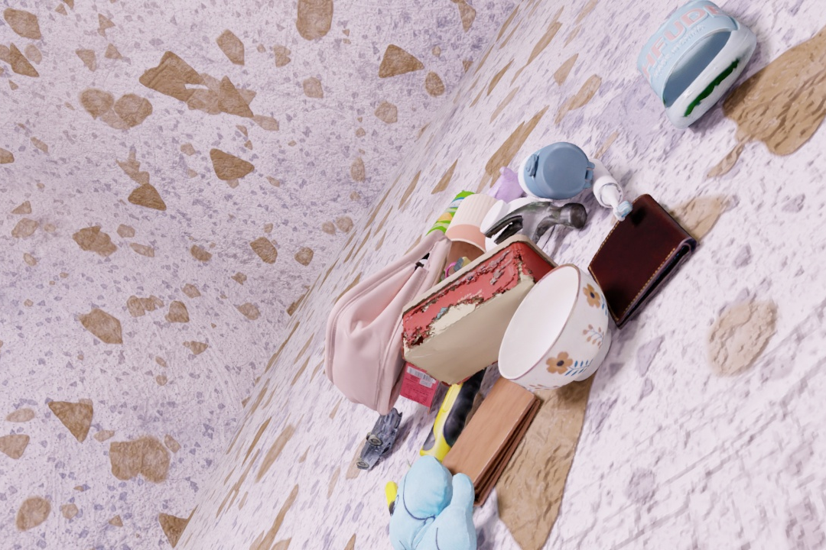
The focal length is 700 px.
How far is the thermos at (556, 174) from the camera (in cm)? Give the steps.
Opposite edges: (518, 172), (593, 172)
Real span across the view ≈ 8.8 cm
Span in pixels = 593 − 518 = 75 px
Depth = focal length × real span / span in pixels = 700 × 8.8 / 75 = 82.1 cm
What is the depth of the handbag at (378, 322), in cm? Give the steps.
Opposite edges: (435, 230), (370, 409)
Real span across the view ≈ 24.0 cm
Span in pixels = √((435 − 370)² + (409 − 230)²) = 190 px
Depth = focal length × real span / span in pixels = 700 × 24.0 / 190 = 88.4 cm
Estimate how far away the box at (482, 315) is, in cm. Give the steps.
Opposite edges: (407, 362), (555, 264)
Real span across the view ≈ 18.0 cm
Span in pixels = √((555 − 407)² + (362 − 264)²) = 178 px
Depth = focal length × real span / span in pixels = 700 × 18.0 / 178 = 70.8 cm
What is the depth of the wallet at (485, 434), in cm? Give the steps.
Opposite edges: (540, 400), (474, 505)
Real span across the view ≈ 12.0 cm
Span in pixels = √((540 − 474)² + (505 − 400)²) = 124 px
Depth = focal length × real span / span in pixels = 700 × 12.0 / 124 = 67.7 cm
